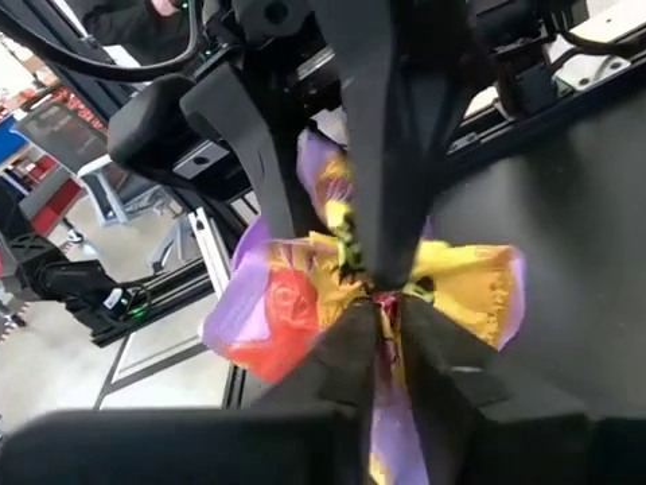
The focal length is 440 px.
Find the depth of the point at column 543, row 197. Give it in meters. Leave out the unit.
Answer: 0.370
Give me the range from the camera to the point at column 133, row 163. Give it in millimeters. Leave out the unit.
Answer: 179
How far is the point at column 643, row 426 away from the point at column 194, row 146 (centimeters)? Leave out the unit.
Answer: 17.7
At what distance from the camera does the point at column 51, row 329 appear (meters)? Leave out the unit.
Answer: 3.518
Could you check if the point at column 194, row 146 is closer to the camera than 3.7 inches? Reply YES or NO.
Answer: NO
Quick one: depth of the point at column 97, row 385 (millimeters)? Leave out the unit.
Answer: 2465
